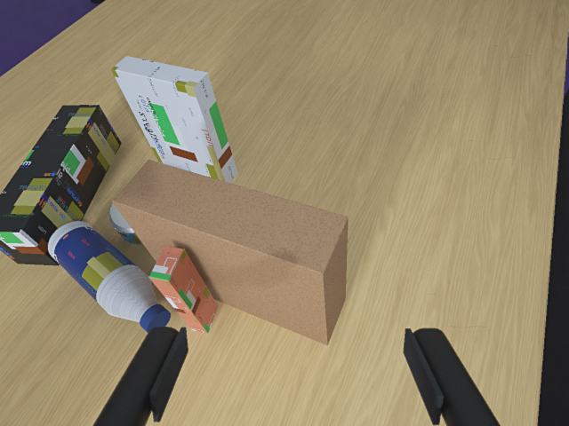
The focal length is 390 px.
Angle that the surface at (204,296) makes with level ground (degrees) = 90
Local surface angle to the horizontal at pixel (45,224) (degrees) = 90
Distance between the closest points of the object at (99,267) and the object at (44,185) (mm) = 10
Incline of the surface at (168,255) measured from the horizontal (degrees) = 0
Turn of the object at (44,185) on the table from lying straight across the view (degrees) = 84
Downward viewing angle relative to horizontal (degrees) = 52
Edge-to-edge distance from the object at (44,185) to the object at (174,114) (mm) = 86
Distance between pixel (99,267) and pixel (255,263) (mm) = 215
